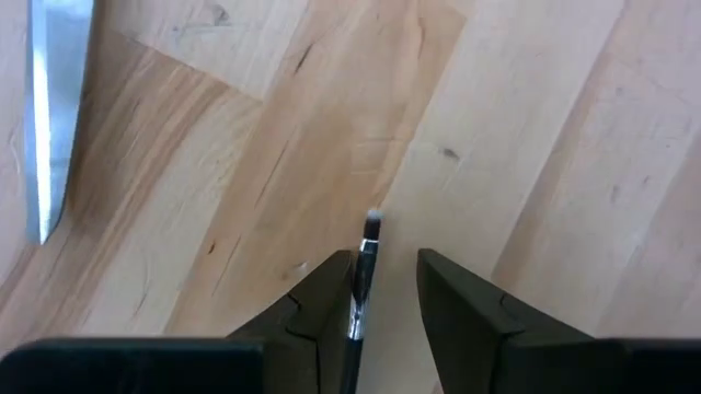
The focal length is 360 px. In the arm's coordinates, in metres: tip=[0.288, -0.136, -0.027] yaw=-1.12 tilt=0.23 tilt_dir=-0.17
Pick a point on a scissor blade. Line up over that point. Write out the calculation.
Scissor blade: pixel (55, 104)
Where the gripper would land: (386, 262)
Gap right in the image ≈ -0.080 m
Gap up in the image ≈ 0.045 m
Image right, in the arm's axes = (cos(yaw), sin(yaw)) = (cos(-1.12), sin(-1.12)) = (0.436, -0.900)
Image up, in the arm's axes = (-sin(yaw), cos(yaw)) = (0.900, 0.436)
Move = gap right · image right + gap up · image up = -0.080 · (0.436, -0.900) + 0.045 · (0.900, 0.436) = (0.006, 0.092) m
Goal = tip + move = (0.288, -0.136) + (0.006, 0.092) = (0.294, -0.044) m
Distance to move = √(0.006² + 0.092²) = 0.092 m
Lined up before the move (within 0.02 m)? 0.092 ≥ 0.02, so no
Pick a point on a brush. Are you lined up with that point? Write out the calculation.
Brush: pixel (362, 278)
Where the gripper would land: (386, 262)
Gap right in the image ≈ -0.008 m
Gap up in the image ≈ -0.001 m
Image right, in the arm's axes = (cos(yaw), sin(yaw)) = (cos(-1.12), sin(-1.12)) = (0.436, -0.900)
Image up, in the arm's axes = (-sin(yaw), cos(yaw)) = (0.900, 0.436)
Move = gap right · image right + gap up · image up = -0.008 · (0.436, -0.900) + (-0.001) · (0.900, 0.436) = (-0.004, 0.007) m
Goal = tip + move = (0.288, -0.136) + (-0.004, 0.007) = (0.284, -0.129) m
Distance to move = √((-0.004)² + 0.007²) = 0.008 m
Lined up (within 0.02 m)? 0.008 < 0.02, so yes
